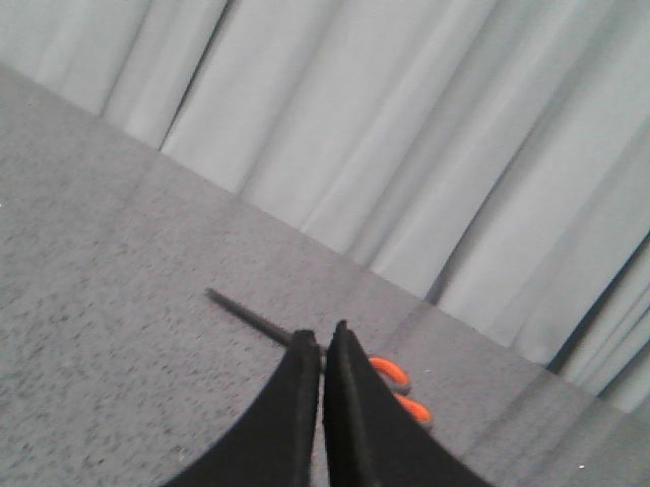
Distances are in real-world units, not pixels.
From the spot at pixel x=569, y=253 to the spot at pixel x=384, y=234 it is 28.0 cm.
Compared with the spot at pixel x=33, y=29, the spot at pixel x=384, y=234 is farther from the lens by 12.7 cm.
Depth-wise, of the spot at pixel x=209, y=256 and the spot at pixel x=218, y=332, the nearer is the spot at pixel x=218, y=332.
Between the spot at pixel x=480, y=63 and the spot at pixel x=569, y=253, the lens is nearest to the spot at pixel x=480, y=63.
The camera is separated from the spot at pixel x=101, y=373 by 25.0 cm.
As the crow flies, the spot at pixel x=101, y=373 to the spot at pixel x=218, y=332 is 9.7 cm.
